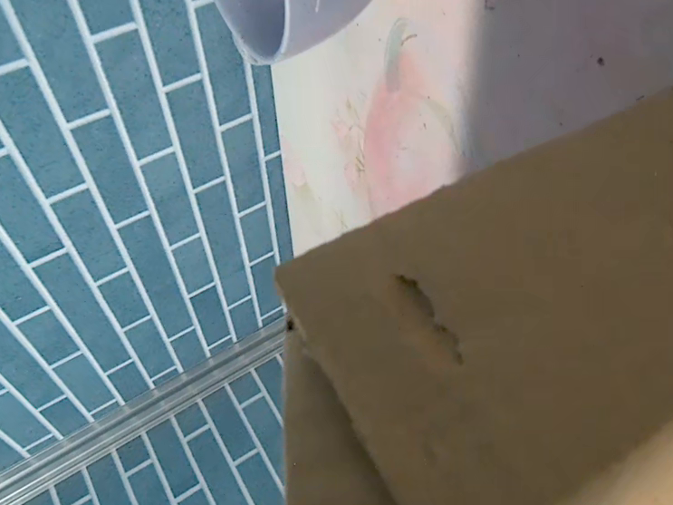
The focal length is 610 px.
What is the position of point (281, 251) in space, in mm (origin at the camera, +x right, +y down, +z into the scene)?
(-69, 1, 818)

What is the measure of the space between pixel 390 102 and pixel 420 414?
324 mm

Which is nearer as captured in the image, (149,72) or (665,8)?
(665,8)

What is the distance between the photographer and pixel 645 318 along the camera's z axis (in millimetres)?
86

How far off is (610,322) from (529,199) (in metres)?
0.03

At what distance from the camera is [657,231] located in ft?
0.32

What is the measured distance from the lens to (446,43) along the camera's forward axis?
1.008ft

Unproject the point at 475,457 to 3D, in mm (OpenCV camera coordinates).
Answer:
(18, 24, 75)

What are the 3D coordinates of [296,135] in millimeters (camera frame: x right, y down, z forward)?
(-34, -99, 571)

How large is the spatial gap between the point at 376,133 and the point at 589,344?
34.7 centimetres

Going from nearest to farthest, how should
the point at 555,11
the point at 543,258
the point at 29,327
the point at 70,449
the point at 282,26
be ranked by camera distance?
the point at 543,258
the point at 555,11
the point at 282,26
the point at 29,327
the point at 70,449

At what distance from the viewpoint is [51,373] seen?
73.7 cm

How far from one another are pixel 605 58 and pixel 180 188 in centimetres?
49.7

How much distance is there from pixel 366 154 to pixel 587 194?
35.0 cm

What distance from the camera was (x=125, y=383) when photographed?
837mm

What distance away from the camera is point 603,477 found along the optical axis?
73 millimetres

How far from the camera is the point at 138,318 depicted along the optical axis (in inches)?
29.84

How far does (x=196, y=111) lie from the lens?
59.3 cm

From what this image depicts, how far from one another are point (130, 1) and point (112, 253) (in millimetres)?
258

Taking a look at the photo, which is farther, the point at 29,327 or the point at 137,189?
the point at 29,327

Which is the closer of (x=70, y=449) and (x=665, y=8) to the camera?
(x=665, y=8)

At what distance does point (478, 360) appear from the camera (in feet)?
0.28

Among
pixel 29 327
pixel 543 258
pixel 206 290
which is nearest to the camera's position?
pixel 543 258
